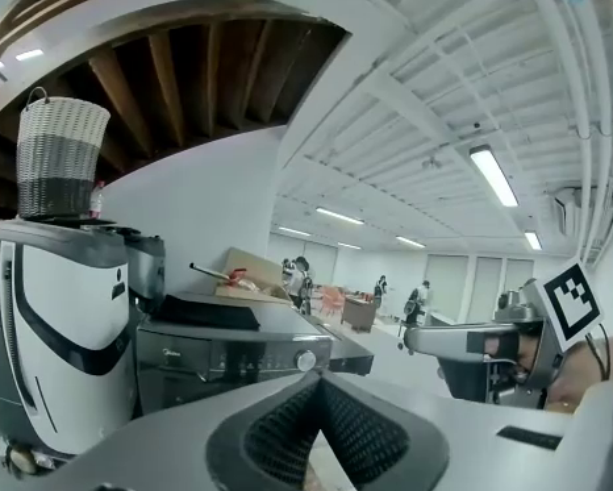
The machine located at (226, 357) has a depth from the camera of 1.5 ft.
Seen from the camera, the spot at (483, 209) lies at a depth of 9.0 ft.
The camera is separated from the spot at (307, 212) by 16.2 ft.
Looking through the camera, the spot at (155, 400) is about 1.3 ft away.
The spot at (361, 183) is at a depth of 10.7 ft.
